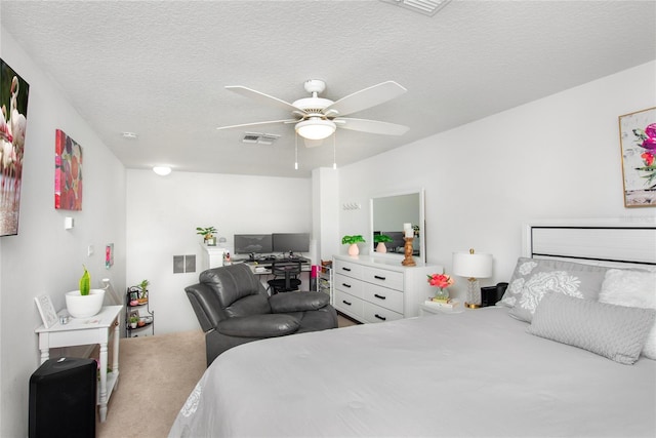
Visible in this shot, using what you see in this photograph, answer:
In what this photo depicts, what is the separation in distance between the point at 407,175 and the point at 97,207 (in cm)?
357

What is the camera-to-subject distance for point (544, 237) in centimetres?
277

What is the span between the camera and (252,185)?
680 centimetres

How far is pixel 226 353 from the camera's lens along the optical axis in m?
1.86

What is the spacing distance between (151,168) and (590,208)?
6139 millimetres

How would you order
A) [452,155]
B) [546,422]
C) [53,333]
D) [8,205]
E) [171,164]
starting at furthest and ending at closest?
[171,164] → [452,155] → [53,333] → [8,205] → [546,422]

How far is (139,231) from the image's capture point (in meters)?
6.05

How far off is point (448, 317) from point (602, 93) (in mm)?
1905

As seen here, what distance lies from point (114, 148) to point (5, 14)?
2.98 meters

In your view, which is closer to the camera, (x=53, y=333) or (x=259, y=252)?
(x=53, y=333)

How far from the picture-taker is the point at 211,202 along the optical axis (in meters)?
6.51

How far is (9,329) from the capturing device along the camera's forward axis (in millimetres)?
1800

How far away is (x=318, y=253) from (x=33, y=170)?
4.35 meters

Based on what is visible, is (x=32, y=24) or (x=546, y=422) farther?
(x=32, y=24)

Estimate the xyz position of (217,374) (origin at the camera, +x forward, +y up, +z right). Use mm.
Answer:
(1669, -746, -528)

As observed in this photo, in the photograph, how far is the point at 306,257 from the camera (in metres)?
6.46

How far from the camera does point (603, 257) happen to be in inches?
94.4

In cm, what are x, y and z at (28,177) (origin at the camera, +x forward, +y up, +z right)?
(204, 24, -176)

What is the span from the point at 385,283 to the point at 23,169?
11.0 feet

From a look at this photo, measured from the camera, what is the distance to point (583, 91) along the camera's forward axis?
2549 millimetres

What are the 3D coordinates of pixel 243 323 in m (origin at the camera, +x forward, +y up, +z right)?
(2.62, -0.79, -0.64)

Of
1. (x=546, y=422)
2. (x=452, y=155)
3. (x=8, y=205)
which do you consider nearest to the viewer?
(x=546, y=422)
